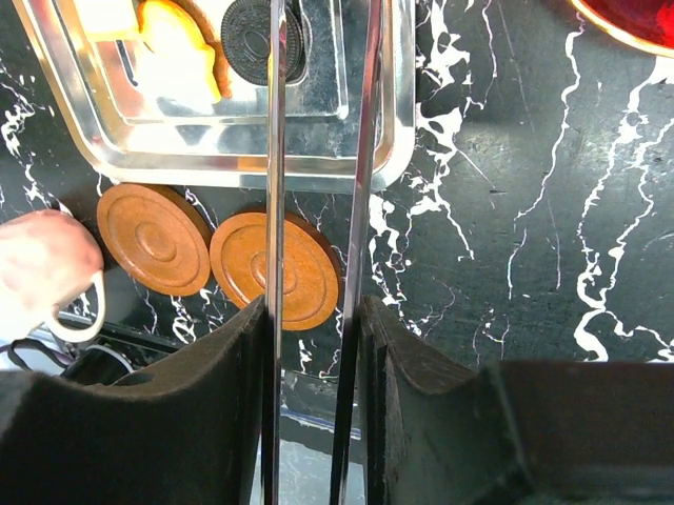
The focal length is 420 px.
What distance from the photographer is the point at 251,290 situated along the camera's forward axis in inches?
13.41

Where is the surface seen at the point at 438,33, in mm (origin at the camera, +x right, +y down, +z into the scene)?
(51, -113, 207)

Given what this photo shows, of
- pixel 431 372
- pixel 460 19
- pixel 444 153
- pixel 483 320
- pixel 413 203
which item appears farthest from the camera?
pixel 483 320

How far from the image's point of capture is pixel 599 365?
3.4 centimetres

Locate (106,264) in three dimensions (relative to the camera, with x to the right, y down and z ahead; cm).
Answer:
(-22.5, 0.8, 40.1)

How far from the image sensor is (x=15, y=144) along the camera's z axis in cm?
35.3

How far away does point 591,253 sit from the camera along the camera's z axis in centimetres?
24.2

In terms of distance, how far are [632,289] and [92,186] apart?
407 mm

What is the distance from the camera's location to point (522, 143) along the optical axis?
22.2 cm

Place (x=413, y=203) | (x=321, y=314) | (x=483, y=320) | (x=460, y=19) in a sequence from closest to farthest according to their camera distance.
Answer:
1. (x=460, y=19)
2. (x=413, y=203)
3. (x=483, y=320)
4. (x=321, y=314)

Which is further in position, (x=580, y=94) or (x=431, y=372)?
(x=580, y=94)

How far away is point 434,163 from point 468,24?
7.3 cm

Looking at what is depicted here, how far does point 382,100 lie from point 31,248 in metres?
0.305

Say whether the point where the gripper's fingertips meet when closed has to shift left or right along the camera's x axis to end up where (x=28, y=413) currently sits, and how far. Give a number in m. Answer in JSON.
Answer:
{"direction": "left", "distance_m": 0.017}

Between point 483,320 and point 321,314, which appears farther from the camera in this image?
point 321,314

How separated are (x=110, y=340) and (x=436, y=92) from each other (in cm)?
43.6

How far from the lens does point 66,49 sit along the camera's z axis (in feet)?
0.923

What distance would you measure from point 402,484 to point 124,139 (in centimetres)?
32.0

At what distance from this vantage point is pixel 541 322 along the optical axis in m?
0.277

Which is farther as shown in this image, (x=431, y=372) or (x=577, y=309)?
(x=577, y=309)

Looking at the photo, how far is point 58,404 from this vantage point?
0.121 ft

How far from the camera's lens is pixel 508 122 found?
219 millimetres

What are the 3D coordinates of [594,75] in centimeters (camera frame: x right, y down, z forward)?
(12.3, -8.7, 19.5)

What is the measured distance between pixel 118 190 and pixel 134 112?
6.6 centimetres

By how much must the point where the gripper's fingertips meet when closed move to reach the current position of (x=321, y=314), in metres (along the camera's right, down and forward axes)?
(-0.004, 0.028, 0.176)

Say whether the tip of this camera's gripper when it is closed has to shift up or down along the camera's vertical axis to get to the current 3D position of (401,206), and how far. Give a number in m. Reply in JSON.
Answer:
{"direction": "up", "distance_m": 0.049}

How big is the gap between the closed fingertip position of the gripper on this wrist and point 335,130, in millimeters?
139
